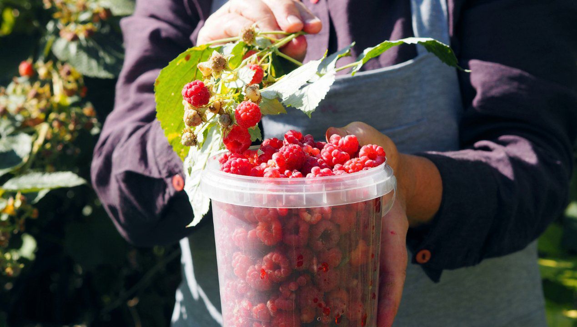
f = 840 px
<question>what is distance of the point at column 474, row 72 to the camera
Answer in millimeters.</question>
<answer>829mm</answer>
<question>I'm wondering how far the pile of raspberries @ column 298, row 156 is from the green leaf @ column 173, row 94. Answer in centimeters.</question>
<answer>17.0cm</answer>
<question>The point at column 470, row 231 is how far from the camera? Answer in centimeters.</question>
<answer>75.6cm</answer>
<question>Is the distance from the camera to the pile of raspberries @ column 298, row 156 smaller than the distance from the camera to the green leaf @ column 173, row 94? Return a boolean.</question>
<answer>True</answer>
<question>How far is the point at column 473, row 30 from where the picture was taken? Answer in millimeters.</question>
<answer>833mm</answer>
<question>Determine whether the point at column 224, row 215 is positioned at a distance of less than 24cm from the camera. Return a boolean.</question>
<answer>False</answer>
